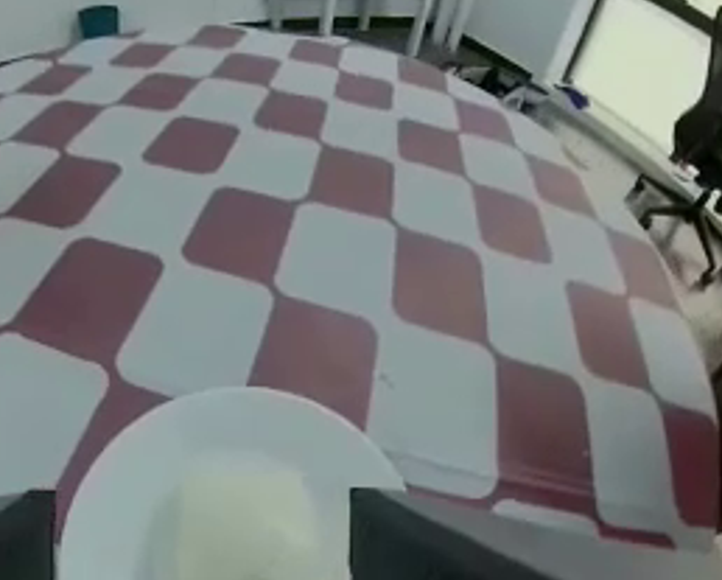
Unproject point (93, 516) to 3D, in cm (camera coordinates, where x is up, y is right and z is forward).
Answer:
(-9.6, -10.3, 13.6)

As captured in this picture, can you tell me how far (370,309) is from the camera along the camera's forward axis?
264 millimetres

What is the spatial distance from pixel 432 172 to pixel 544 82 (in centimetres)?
314.1

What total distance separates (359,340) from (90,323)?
155 mm

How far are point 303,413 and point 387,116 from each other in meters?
0.34

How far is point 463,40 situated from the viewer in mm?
3164

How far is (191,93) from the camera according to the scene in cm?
38.6

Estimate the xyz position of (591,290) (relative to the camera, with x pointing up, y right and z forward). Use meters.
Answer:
(0.000, 0.182, 0.338)

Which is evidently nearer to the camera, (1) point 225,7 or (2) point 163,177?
(2) point 163,177

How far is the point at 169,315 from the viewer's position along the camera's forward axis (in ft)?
0.72

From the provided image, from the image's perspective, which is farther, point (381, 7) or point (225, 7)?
point (381, 7)

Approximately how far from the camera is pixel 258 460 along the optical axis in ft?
0.60

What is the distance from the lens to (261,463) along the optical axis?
0.596 feet

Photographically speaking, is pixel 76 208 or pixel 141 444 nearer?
pixel 141 444

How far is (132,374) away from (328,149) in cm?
25.8

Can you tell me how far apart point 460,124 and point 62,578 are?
50.4 cm

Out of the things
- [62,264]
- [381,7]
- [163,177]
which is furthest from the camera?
[381,7]

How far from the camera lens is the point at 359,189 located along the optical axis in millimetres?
340

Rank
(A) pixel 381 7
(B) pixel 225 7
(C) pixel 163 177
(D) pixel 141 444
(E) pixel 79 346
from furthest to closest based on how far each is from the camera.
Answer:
(A) pixel 381 7
(B) pixel 225 7
(C) pixel 163 177
(E) pixel 79 346
(D) pixel 141 444

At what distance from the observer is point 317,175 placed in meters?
0.34

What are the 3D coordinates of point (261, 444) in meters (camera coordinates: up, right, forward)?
(-0.072, -0.043, 0.185)

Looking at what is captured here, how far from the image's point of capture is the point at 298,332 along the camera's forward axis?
0.24 metres

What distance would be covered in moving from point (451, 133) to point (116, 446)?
0.42 metres
